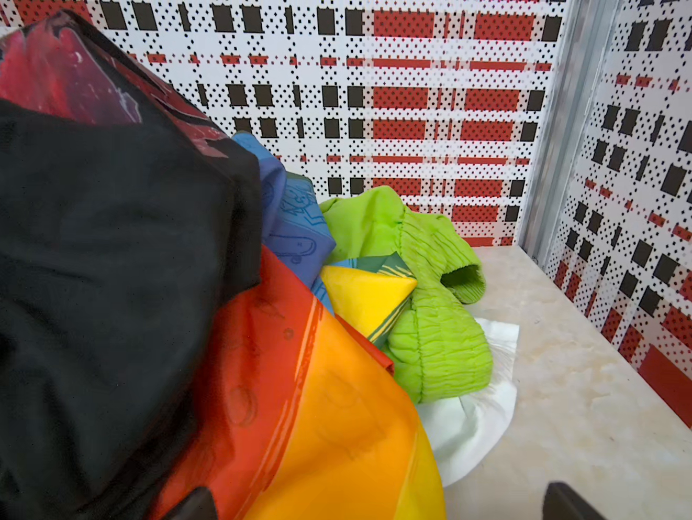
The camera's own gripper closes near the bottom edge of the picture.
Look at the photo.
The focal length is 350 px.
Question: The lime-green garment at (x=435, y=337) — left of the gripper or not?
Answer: no

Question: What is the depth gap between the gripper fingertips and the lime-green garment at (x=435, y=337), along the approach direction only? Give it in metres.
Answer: 0.124 m

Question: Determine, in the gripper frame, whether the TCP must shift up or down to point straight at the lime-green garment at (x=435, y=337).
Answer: down

